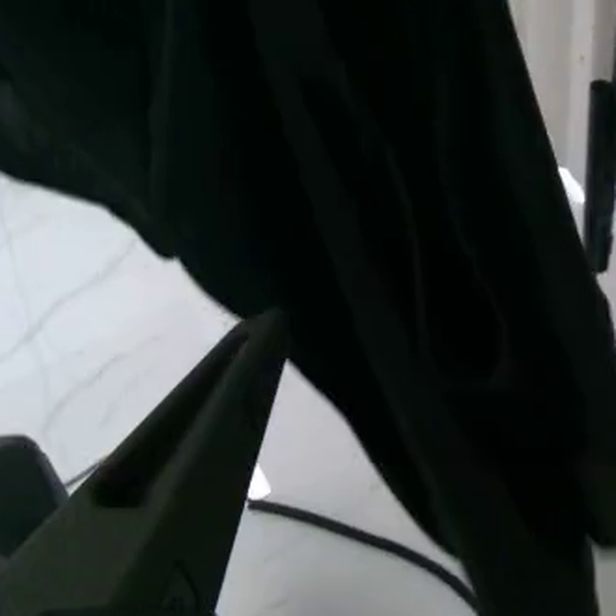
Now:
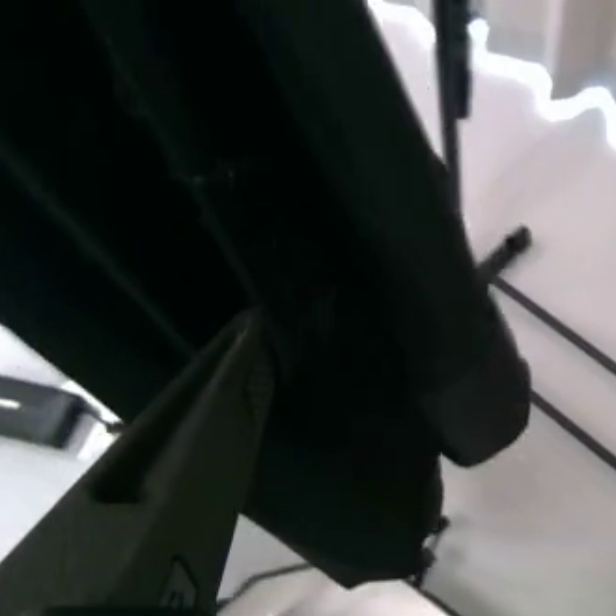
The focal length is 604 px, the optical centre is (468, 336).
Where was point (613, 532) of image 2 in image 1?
out of view
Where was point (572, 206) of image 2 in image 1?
out of view
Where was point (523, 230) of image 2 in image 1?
out of view
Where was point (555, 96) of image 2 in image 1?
out of view
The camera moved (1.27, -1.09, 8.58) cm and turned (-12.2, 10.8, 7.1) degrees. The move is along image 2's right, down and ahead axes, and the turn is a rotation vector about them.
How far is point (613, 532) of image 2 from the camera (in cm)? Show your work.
In image 1: out of view, so can't triangulate
Estimated depth: about 96.1 cm
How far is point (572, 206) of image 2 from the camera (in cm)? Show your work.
In image 1: out of view, so can't triangulate
Estimated depth: about 123.1 cm
